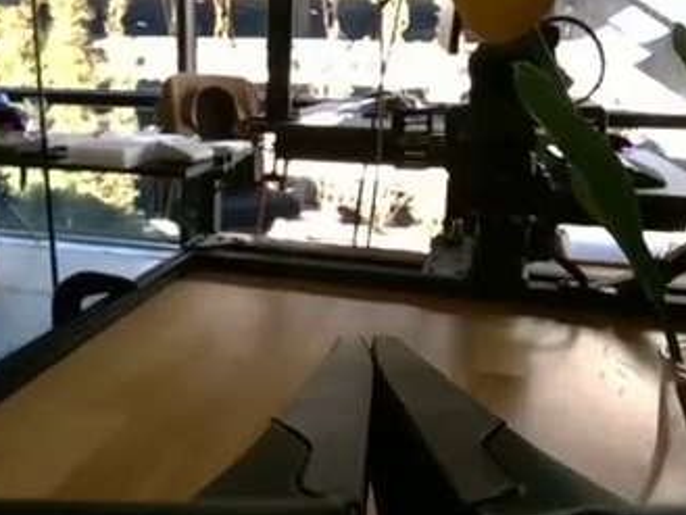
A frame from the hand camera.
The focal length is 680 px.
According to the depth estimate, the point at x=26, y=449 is 44.2 cm from the camera.
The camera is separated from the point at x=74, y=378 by 54.4 cm.
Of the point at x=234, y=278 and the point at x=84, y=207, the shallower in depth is the point at x=234, y=278.
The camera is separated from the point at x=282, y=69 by 120.4 cm.
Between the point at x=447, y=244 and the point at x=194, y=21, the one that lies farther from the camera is the point at x=194, y=21.
